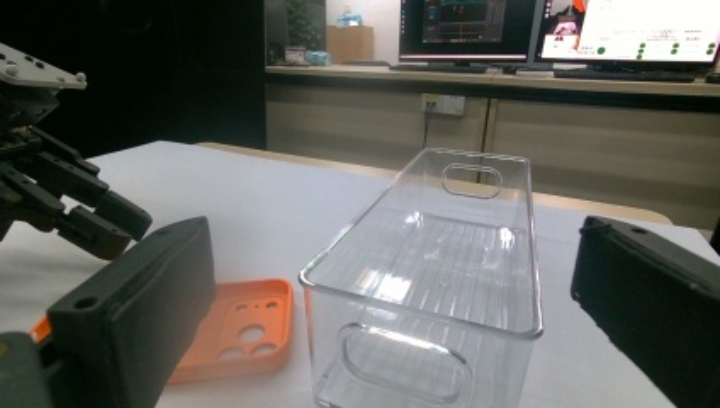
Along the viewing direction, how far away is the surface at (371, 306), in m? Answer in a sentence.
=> The z-distance from the camera to the surface at (371, 306) is 0.148 m.
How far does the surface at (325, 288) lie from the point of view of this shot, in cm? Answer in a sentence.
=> The camera sees the surface at (325, 288) at a depth of 15.4 cm.
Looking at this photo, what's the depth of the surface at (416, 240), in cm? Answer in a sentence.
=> Looking through the camera, the surface at (416, 240) is about 34.6 cm away.
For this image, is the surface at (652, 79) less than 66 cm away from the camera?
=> no
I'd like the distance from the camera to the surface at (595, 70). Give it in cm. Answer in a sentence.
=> From the lens, the surface at (595, 70) is about 150.8 cm away.
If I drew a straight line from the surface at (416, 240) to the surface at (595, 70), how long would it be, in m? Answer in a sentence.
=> Measured in 3D, the distance from the surface at (416, 240) to the surface at (595, 70) is 1.590 m.
